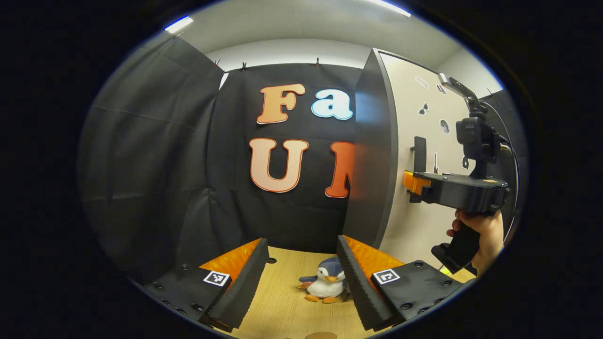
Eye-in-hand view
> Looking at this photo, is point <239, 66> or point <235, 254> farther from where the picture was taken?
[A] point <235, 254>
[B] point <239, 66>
[B]
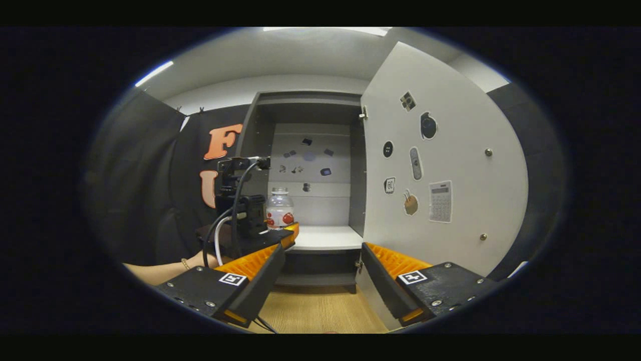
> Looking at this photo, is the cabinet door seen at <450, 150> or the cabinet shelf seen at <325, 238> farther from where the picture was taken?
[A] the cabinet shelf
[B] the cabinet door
[A]
